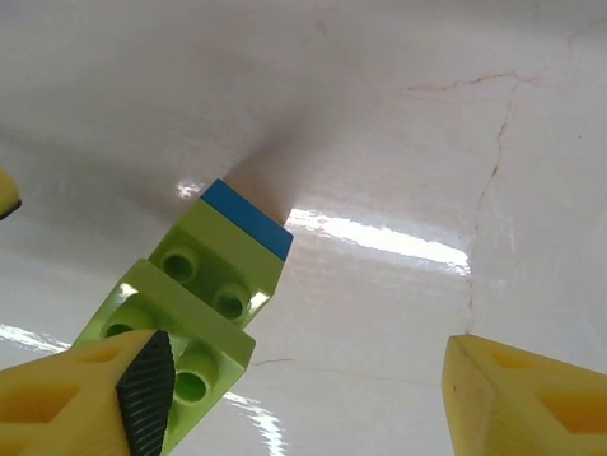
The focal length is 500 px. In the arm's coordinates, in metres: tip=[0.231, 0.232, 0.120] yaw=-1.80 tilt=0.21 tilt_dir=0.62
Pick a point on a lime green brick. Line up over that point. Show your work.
Lime green brick: at (206, 252)
Spot straight below the gripper: (348, 174)
Offset right in the image ≈ -0.039 m
Offset up in the image ≈ -0.009 m
Image right, in the arm's axes = (cos(yaw), sin(yaw)) = (cos(-1.80), sin(-1.80)) = (-0.227, -0.974)
Image up, in the arm's axes = (-sin(yaw), cos(yaw)) = (0.974, -0.227)
Move = offset right × image right + offset up × image up = -0.039 × (-0.227, -0.974) + (-0.009) × (0.974, -0.227) = (0.000, 0.040) m
New position = tip + move = (0.231, 0.232) + (0.000, 0.040) = (0.231, 0.272) m
Length of the move = √(0.000² + 0.040²) = 0.040 m
Lined up to begin with (within 0.02 m)? 0.040 ≥ 0.02, so no
